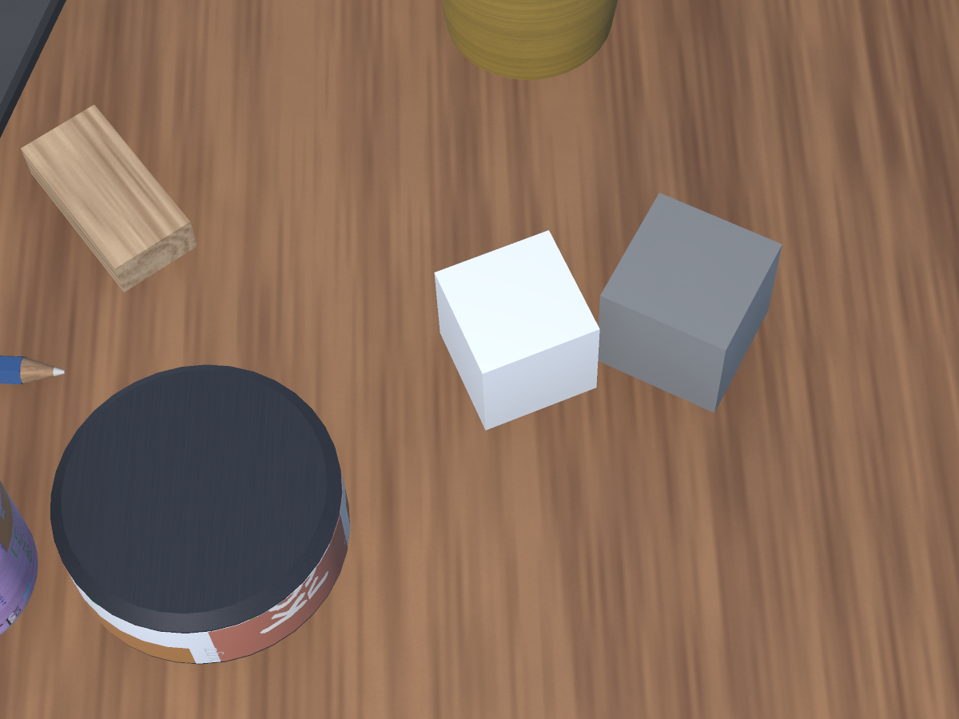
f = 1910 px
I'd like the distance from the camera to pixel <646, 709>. about 55.3 centimeters
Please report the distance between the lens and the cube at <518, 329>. about 57.0 centimeters
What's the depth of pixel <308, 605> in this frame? about 55.7 centimeters
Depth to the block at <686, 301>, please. about 56.9 centimeters
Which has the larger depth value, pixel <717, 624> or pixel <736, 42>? pixel <736, 42>
